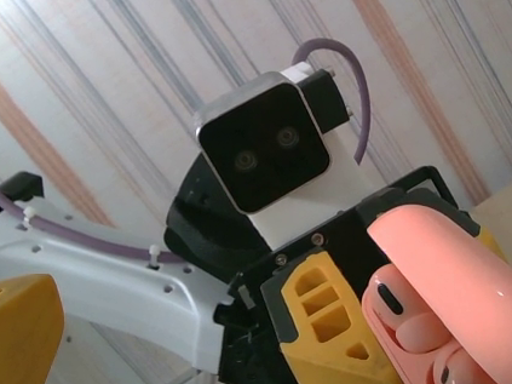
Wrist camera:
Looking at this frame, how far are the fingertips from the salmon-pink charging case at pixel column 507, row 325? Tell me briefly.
About 37mm.

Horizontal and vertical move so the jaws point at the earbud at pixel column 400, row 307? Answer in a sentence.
Go 21mm to the right and 7mm down.

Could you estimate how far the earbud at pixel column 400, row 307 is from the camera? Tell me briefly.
Maybe 103mm.

